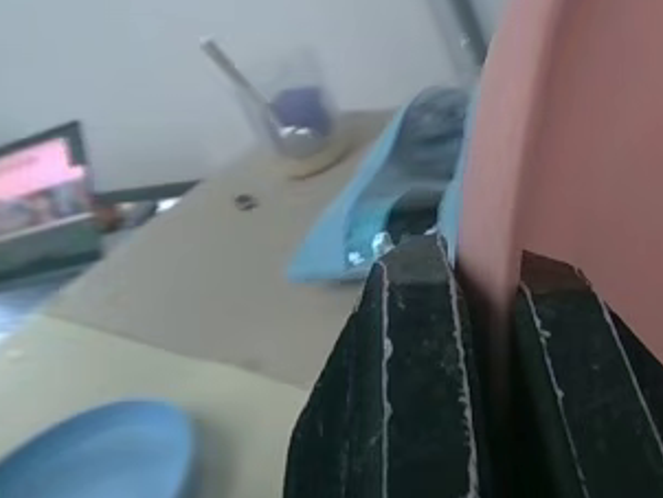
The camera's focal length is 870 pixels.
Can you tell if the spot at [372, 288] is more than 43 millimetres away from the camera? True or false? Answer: True.
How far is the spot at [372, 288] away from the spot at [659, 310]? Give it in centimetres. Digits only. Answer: 6.5
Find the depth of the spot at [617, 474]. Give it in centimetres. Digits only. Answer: 6.2
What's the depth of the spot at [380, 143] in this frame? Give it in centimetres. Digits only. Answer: 75.3
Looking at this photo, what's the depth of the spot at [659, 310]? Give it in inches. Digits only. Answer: 5.0
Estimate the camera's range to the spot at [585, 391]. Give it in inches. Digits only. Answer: 2.7
